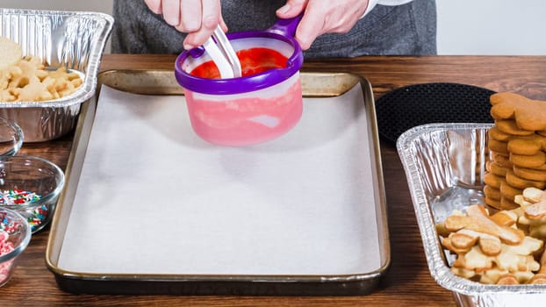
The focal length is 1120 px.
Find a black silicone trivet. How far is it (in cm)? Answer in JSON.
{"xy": [431, 107], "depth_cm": 129.4}
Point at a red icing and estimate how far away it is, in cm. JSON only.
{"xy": [247, 63], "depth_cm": 125.3}
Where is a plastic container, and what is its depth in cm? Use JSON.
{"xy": [247, 92], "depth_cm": 115.9}
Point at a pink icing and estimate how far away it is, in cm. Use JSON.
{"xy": [245, 117], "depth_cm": 118.4}
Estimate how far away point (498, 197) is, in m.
1.12
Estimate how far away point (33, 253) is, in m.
1.10
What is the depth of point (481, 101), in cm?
130.1
